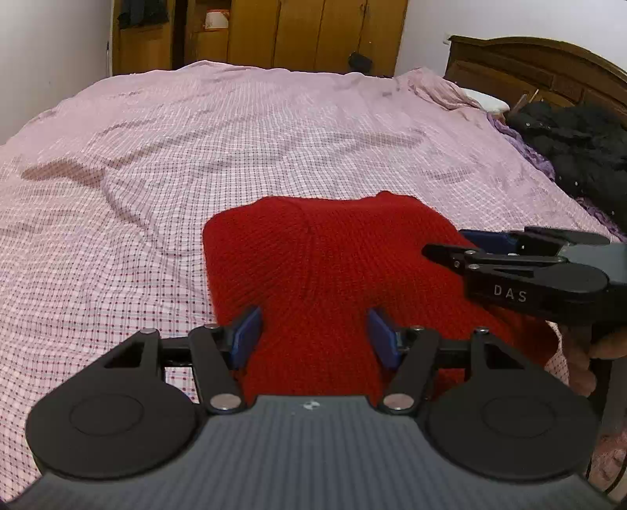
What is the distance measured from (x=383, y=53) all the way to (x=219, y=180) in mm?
2851

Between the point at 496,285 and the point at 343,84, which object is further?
the point at 343,84

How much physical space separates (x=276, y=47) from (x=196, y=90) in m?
1.989

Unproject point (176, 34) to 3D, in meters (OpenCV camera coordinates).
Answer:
(-1.425, -2.220, 2.212)

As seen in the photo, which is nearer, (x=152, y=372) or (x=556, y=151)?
(x=152, y=372)

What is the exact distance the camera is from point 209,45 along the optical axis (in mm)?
2173

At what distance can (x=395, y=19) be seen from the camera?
2143 millimetres

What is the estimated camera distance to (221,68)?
3.550ft

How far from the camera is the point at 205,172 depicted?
1.178 feet

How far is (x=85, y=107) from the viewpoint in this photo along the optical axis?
23.71 inches

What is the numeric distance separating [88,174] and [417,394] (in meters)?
0.426

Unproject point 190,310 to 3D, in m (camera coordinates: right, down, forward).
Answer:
(-0.091, 0.045, 0.201)

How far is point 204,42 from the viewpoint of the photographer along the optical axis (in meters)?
2.152

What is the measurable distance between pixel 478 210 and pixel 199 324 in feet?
1.281

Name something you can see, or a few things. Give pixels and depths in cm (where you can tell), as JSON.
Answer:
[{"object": "pink checked bed cover", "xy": [157, 165], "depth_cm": 36.1}, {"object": "red knit garment", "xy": [333, 271]}]

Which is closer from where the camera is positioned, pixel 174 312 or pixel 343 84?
pixel 174 312

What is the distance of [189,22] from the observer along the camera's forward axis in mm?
2186

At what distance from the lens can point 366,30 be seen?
220.9cm
